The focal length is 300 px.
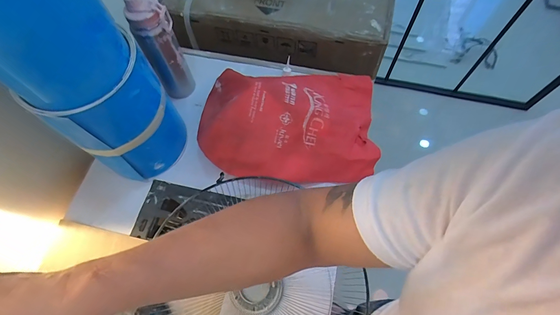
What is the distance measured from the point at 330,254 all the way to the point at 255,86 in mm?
411

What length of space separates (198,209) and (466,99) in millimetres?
1716

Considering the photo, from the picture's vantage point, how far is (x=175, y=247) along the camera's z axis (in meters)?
0.275

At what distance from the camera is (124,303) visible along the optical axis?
0.247m

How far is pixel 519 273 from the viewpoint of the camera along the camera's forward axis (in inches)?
6.98

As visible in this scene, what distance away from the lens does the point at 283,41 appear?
2.805 ft

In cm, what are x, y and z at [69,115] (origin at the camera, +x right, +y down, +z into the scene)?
(-31.5, -6.2, 44.8)

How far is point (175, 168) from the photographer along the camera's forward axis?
2.283 feet

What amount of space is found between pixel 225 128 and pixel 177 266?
0.378 m

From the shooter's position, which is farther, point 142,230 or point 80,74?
point 142,230

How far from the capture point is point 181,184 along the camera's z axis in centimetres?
68.1

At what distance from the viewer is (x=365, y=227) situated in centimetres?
27.1

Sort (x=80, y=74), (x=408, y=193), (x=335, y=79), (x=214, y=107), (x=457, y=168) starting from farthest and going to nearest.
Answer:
(x=335, y=79), (x=214, y=107), (x=80, y=74), (x=408, y=193), (x=457, y=168)

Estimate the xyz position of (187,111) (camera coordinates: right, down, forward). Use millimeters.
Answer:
(-233, -116, 753)

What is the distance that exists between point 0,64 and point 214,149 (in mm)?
339

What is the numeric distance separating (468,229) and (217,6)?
90.0 cm

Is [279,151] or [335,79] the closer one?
[279,151]

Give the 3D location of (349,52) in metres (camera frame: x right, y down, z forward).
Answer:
(0.191, -0.290, 0.828)

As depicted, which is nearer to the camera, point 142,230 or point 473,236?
point 473,236

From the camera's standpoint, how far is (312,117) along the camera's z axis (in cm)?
65.9

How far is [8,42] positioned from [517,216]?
536 millimetres

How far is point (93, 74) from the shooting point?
1.426 feet

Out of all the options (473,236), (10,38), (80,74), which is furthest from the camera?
(80,74)
